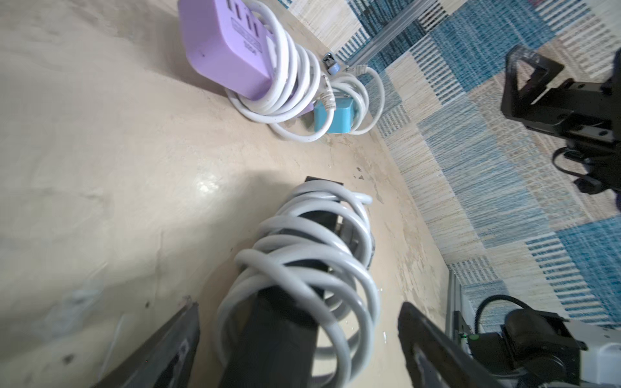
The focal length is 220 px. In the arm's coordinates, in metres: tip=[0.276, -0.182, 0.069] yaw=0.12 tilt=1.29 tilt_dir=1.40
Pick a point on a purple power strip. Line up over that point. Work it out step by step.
Purple power strip: pixel (223, 33)
Going straight down, the gripper lands at: (233, 329)
Error right in the picture ≈ -0.077 m
Error up in the picture ≈ 0.123 m
Picture right, in the arm's axes = (cos(yaw), sin(yaw)) = (cos(0.12), sin(0.12)) = (0.993, 0.120)
Picture up, in the arm's axes = (-sin(yaw), cos(yaw)) = (-0.120, 0.993)
Move = error right * picture right + error up * picture up = -0.077 * (0.993, 0.120) + 0.123 * (-0.120, 0.993) = (-0.091, 0.113) m
Goal = tip + move = (0.276, -0.182) + (-0.091, 0.113) = (0.185, -0.069) m
Distance to move = sqrt((-0.091)^2 + 0.113^2) = 0.145 m
Lined up to begin with (within 0.02 m)? 0.145 >= 0.02, so no
